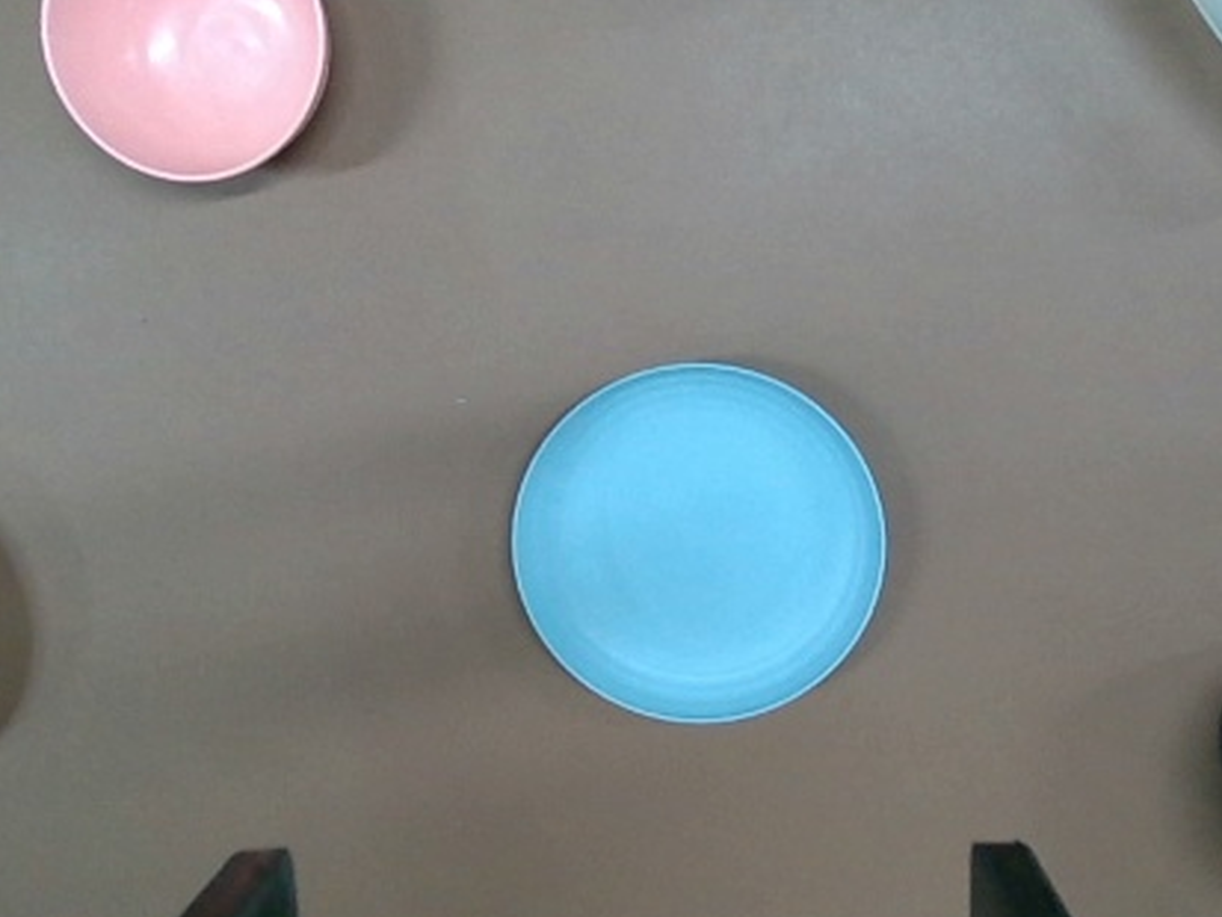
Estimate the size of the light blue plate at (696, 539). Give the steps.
Actual span ≈ 20.2 cm
Edge pixels: (513, 544), (886, 544)
Span in the image = 886 - 513 = 373 px
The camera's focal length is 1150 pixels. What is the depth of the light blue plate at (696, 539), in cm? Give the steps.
Distance from the camera = focal length * actual span / span in the image = 1150 * 20.2 / 373 = 62.3 cm
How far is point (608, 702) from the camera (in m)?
0.656
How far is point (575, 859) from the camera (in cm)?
67.5
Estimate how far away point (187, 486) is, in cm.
63.8
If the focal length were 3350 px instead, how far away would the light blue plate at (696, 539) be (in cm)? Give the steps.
Distance from the camera = focal length * actual span / span in the image = 3350 * 20.2 / 373 = 181.4 cm
